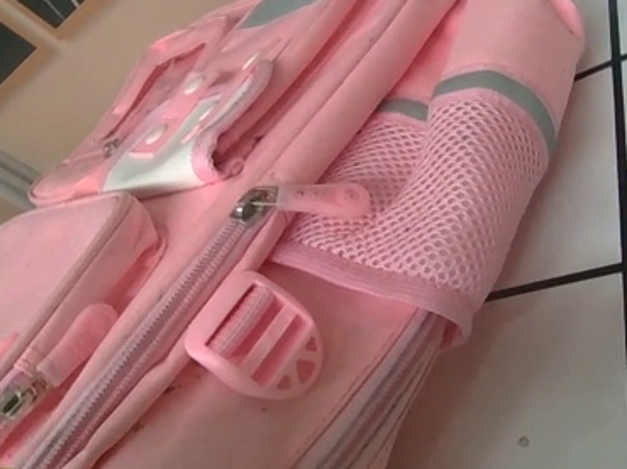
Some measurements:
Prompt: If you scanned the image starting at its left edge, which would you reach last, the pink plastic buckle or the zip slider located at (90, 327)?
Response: the pink plastic buckle

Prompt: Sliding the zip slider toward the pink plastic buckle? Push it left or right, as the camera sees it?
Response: right

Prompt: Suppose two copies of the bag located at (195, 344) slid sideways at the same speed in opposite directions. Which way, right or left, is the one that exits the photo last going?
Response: right

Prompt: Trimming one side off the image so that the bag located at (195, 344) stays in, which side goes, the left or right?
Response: right

